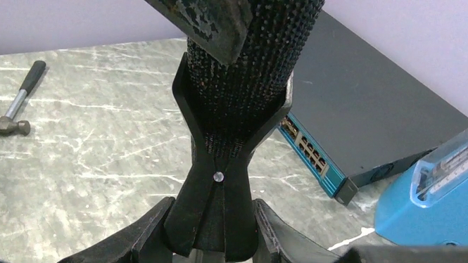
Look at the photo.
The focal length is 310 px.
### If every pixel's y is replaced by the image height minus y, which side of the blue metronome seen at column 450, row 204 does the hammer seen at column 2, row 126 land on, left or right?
Left.

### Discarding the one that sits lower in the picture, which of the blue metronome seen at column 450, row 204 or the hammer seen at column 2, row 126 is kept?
The hammer.

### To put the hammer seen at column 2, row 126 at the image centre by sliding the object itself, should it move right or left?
Right.

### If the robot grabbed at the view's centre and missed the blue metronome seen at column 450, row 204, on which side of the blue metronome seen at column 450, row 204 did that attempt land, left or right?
Left.

